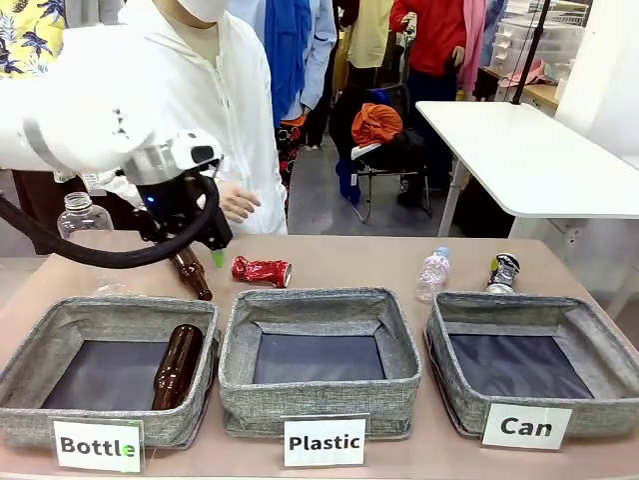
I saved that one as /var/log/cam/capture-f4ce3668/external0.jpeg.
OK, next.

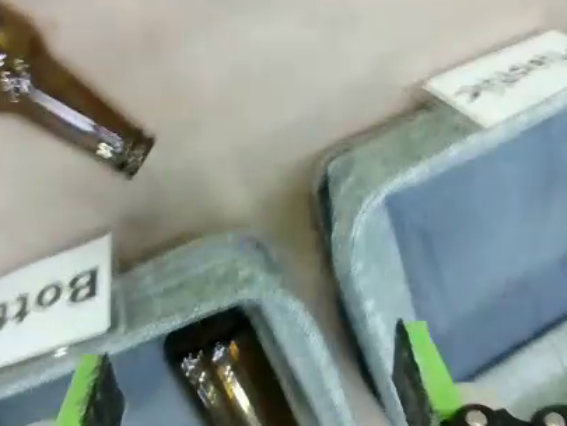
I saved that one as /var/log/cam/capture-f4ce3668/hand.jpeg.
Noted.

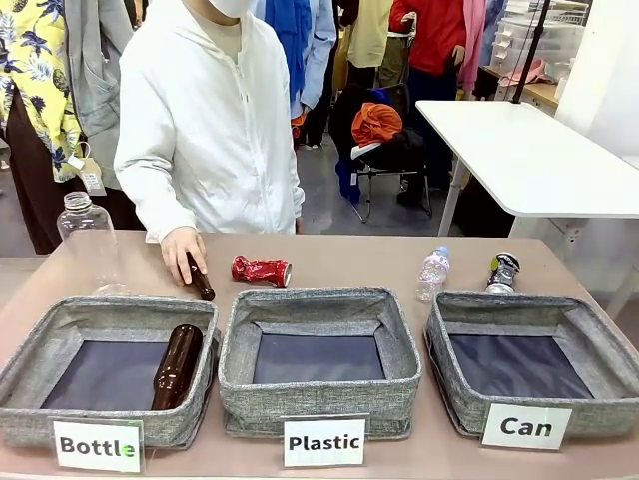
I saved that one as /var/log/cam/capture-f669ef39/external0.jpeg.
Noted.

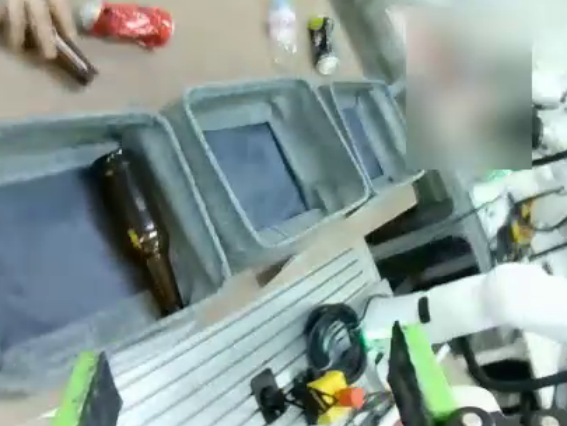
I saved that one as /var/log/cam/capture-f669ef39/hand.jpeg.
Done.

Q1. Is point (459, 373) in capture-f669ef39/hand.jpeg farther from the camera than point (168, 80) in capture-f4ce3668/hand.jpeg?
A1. Yes

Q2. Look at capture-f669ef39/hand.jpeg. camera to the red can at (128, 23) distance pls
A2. 0.607 m

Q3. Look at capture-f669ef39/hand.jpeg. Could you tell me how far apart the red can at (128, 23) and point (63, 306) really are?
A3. 0.370 m

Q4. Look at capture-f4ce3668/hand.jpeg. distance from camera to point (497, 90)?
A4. 0.255 m

